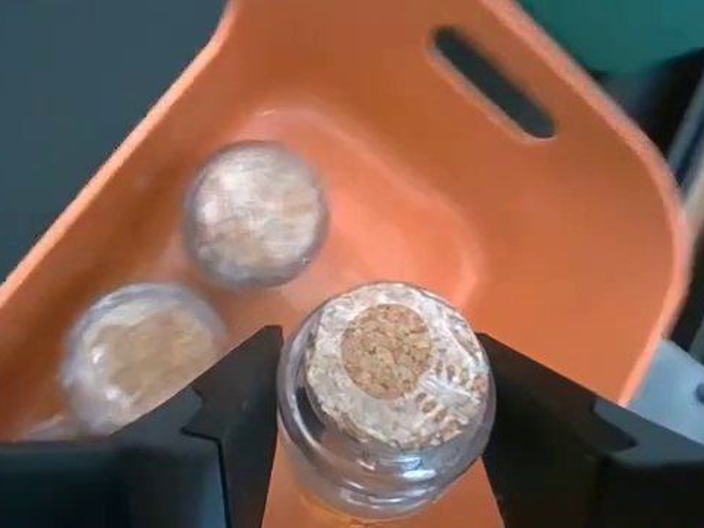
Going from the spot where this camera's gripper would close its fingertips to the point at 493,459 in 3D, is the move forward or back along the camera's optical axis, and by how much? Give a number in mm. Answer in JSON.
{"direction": "back", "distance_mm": 21}

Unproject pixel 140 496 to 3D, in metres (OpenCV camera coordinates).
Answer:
(-0.016, 0.018, 0.036)

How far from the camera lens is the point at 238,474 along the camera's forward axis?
60 mm

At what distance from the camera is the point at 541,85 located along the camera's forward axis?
5.09 inches

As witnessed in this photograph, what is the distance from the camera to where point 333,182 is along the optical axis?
184 mm

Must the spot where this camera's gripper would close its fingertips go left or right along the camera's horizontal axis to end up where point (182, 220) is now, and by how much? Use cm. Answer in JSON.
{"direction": "left", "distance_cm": 5.0}

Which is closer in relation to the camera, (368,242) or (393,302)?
(393,302)

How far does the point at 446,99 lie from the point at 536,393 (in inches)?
4.12

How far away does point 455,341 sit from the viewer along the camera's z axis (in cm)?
8.1

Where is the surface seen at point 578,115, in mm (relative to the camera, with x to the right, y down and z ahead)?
(62, -40, 130)

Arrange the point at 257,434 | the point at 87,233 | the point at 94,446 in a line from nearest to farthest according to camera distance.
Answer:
the point at 94,446
the point at 257,434
the point at 87,233

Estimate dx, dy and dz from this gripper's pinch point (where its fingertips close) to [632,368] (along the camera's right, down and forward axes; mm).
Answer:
(67, 9, 17)

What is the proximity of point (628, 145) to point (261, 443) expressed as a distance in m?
0.120

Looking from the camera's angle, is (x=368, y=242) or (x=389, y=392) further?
(x=368, y=242)

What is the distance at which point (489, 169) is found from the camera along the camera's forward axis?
16.6cm

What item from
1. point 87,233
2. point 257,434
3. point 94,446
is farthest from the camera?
point 87,233

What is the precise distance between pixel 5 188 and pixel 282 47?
10.3cm

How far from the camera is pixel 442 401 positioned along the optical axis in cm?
7.4

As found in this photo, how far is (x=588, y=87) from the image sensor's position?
126 millimetres

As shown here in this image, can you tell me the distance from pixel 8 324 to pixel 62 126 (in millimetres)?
79

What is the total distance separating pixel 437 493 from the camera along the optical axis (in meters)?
0.079

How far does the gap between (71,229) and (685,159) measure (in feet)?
0.833

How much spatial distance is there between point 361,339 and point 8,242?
0.139 metres

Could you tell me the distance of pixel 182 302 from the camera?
4.52 inches

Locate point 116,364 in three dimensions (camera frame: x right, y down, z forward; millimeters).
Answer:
(-54, 23, 107)

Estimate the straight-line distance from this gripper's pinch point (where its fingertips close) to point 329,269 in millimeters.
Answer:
75
